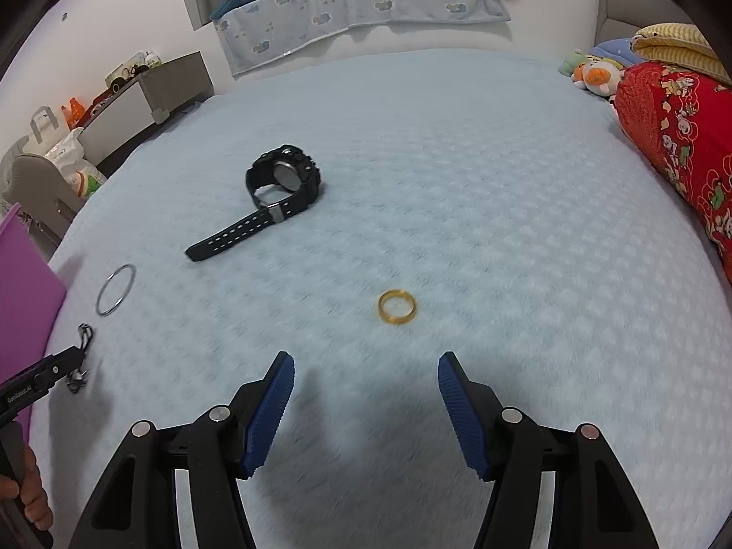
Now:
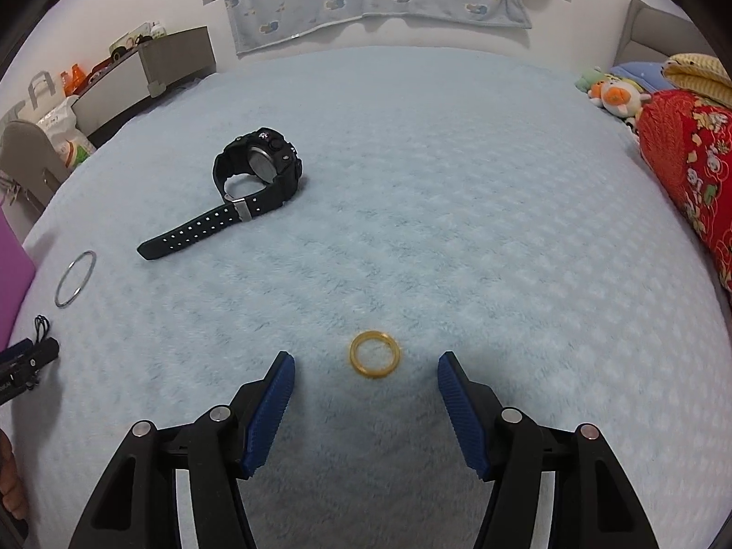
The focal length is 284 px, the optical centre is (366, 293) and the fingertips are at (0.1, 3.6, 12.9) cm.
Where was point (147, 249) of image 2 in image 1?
[195, 251]
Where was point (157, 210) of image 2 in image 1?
[193, 221]
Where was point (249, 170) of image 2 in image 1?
[274, 181]
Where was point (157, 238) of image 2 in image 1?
[203, 241]
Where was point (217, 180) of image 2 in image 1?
[249, 190]
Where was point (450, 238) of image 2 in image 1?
[447, 219]
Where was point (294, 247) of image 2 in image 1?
[323, 237]
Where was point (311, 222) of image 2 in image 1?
[334, 218]
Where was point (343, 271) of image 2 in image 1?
[365, 252]
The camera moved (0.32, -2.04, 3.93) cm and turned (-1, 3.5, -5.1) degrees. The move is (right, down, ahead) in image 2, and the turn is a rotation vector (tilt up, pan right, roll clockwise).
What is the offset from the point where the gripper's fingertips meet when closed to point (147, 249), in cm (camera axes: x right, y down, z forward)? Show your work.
Same point in image 1: (195, 251)
Lens distortion: too large to triangulate
Depth ≈ 15.6 cm
Right of the camera ≈ -15.5 cm
Down from the camera ≈ -3.1 cm
Offset = (right, down, depth) - fingertips = (-15.5, -3.1, 15.6) - (0.1, 3.6, 12.9) = (-15.6, -6.7, 2.7) cm
If I closed now, would that point be between the fingertips? no
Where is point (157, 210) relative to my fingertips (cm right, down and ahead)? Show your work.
Same point in image 1: (193, 221)
Lens distortion: too large to triangulate
Depth ≈ 20.6 cm
Right of the camera ≈ -19.6 cm
Down from the camera ≈ -7.8 cm
Offset = (right, down, depth) - fingertips = (-19.6, -7.8, 20.6) - (0.1, 3.6, 12.9) = (-19.7, -11.4, 7.7) cm
If I closed now, would that point be between the fingertips? no
